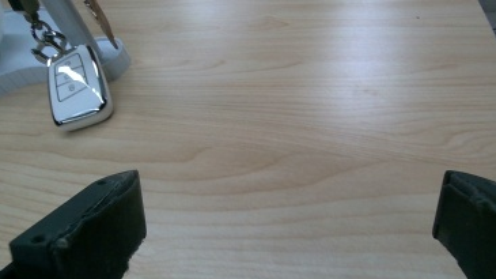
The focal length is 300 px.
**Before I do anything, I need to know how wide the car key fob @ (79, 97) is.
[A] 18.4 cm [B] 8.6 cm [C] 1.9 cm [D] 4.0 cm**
[D] 4.0 cm

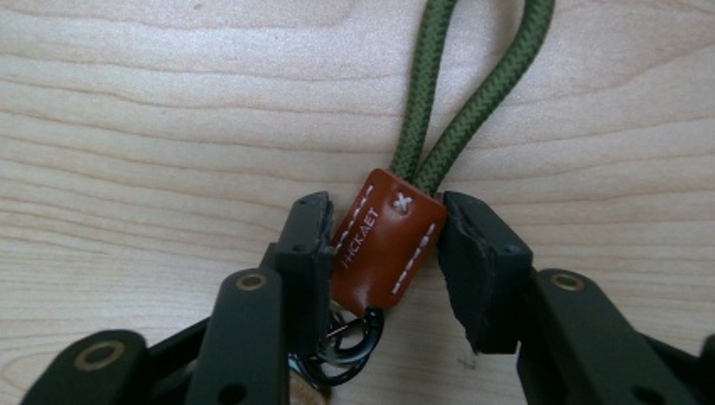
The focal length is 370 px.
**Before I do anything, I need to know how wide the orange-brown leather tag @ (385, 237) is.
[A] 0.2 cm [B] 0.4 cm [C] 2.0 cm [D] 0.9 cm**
[C] 2.0 cm

